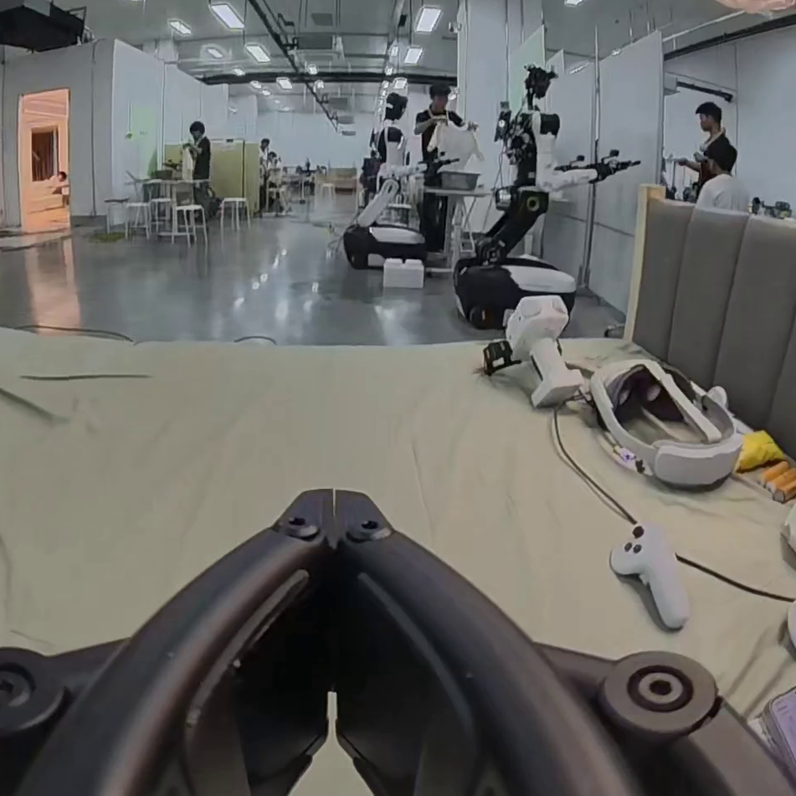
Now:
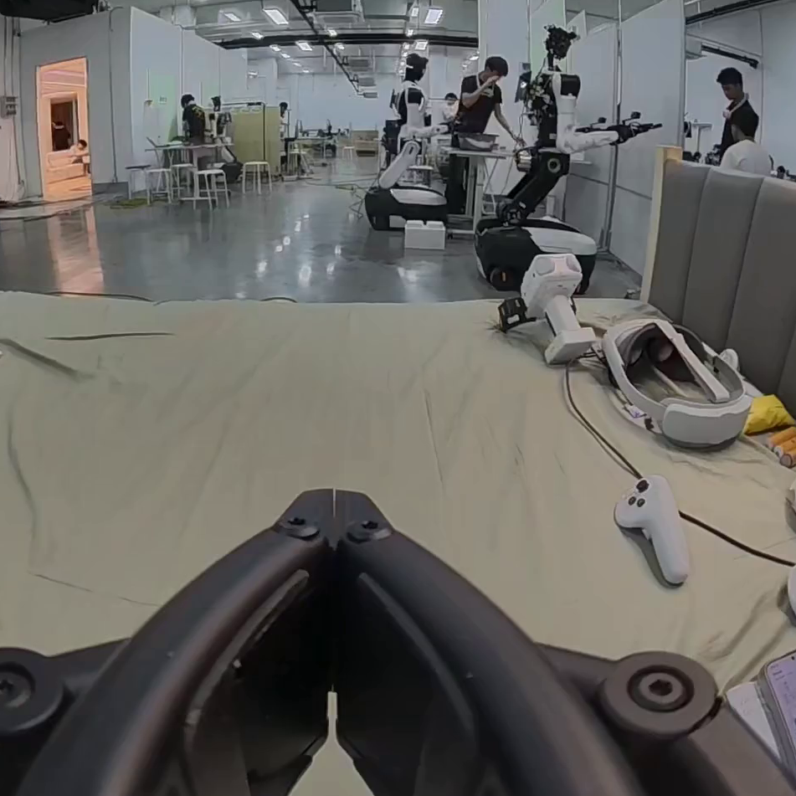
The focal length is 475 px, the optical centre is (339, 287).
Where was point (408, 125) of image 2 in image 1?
[387, 163]
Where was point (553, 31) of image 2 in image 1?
[533, 70]
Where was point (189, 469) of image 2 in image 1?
[170, 521]
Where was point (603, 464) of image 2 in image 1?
[596, 510]
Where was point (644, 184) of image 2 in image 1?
[623, 222]
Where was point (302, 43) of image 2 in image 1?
[283, 81]
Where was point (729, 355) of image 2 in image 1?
[718, 393]
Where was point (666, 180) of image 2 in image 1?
[650, 220]
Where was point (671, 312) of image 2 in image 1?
[657, 351]
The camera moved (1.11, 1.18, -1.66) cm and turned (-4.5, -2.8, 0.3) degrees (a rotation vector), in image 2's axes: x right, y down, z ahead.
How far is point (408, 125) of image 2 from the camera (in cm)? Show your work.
Same point in image 1: (387, 163)
Lens distortion: small
Corrected for the turn = (387, 163) rotated by (4.5, 2.8, -0.3) degrees = (411, 121)
Disparity in y = 121 − 125 = -4 px, too small to triangulate
Estimated depth ≈ 384.6 cm
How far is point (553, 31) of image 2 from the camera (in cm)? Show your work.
Same point in image 1: (533, 70)
Lens distortion: too large to triangulate
Estimated depth ≈ 229.1 cm
